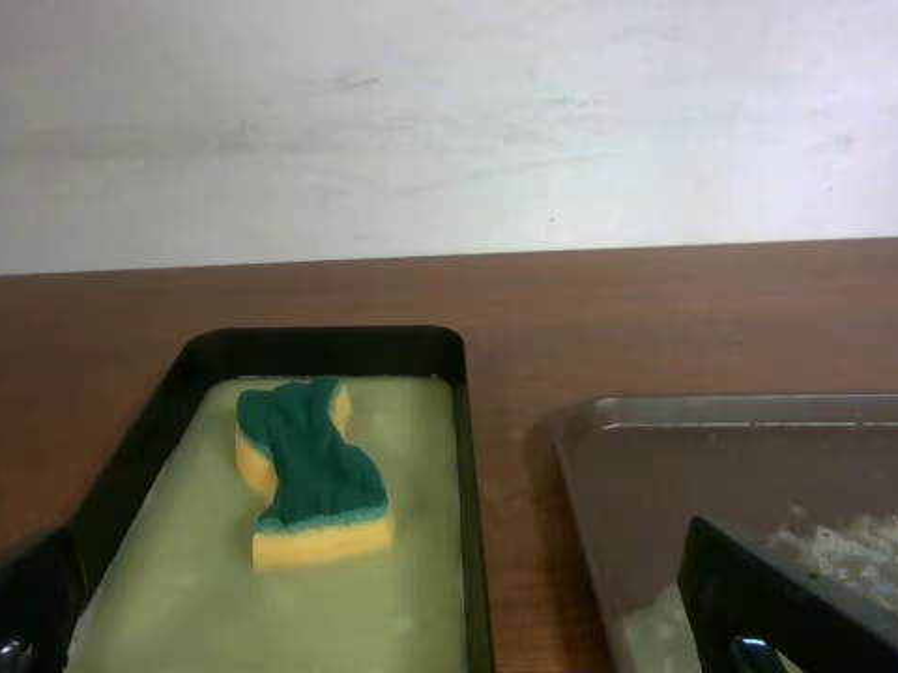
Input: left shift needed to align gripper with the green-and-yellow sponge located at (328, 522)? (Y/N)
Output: Y
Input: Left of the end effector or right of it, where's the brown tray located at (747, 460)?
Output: right
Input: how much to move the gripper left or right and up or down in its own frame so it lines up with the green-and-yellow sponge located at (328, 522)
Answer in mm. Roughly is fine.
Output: 26 to the left, 129 down
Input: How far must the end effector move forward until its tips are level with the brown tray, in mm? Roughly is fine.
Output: 206
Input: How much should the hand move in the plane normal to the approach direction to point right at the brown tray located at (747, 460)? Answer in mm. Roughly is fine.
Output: 205 to the right, 140 down
